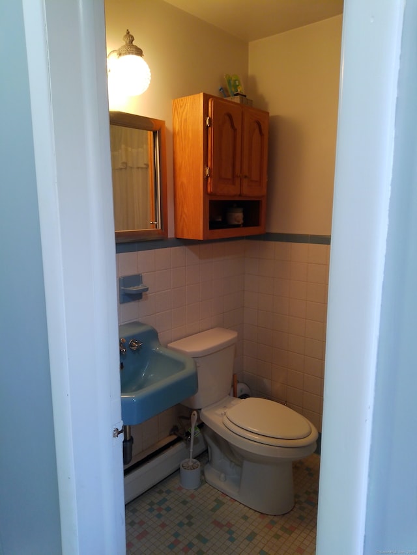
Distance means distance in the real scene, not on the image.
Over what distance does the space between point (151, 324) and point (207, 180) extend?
76 cm

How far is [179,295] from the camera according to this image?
80.7 inches

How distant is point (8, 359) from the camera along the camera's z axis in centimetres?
88

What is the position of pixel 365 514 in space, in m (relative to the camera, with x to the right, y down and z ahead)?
(0.16, 0.24, 0.40)

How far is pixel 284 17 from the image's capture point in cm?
193

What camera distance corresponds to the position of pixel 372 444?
385 millimetres

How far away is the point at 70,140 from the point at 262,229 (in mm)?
1610

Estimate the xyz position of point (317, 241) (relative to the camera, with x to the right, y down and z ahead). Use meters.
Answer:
(0.61, -0.20, 2.14)

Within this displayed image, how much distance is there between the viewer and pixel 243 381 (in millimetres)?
2582

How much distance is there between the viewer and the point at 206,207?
6.11 ft

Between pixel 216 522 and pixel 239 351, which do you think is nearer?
pixel 216 522

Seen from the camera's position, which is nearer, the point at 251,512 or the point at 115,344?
the point at 115,344

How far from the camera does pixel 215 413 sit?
6.48 feet

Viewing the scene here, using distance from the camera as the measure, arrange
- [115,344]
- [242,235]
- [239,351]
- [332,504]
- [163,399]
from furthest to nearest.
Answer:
1. [239,351]
2. [242,235]
3. [163,399]
4. [115,344]
5. [332,504]

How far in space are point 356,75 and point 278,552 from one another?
73.0 inches

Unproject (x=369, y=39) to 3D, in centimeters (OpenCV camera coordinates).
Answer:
(14, -21, 34)

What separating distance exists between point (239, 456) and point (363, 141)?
1924 mm

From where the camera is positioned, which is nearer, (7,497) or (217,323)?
(7,497)

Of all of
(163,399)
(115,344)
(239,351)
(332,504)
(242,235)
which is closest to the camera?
(332,504)

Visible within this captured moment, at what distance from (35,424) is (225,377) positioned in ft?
4.40

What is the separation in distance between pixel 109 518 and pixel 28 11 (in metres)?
1.04

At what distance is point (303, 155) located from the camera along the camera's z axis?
2.14 meters

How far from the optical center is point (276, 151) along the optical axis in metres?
2.25
